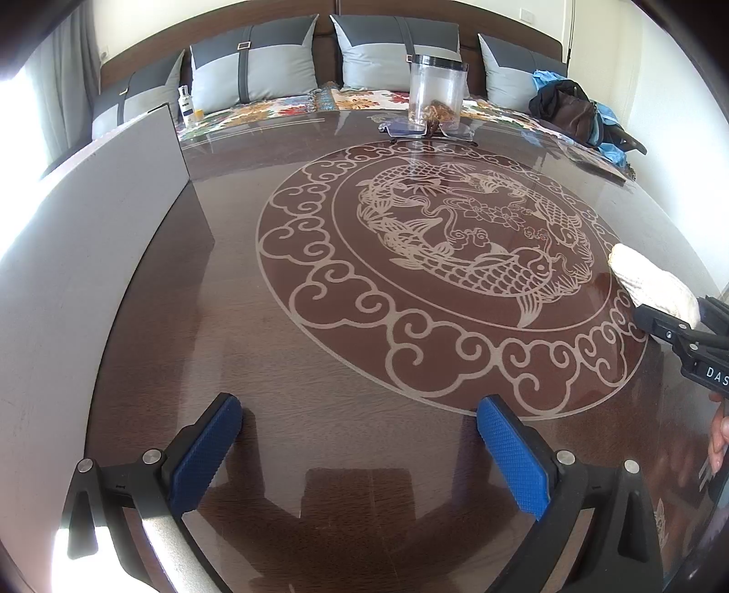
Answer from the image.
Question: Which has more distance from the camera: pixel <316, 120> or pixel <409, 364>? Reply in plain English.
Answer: I think pixel <316, 120>.

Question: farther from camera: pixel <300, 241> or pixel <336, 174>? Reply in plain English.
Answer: pixel <336, 174>

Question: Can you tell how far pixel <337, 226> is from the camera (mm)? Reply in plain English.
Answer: Maybe 188 mm.

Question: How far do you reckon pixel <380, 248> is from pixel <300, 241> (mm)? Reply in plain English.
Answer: Just about 53 mm.

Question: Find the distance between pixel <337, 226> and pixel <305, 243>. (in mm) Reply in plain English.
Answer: The distance is about 27 mm.

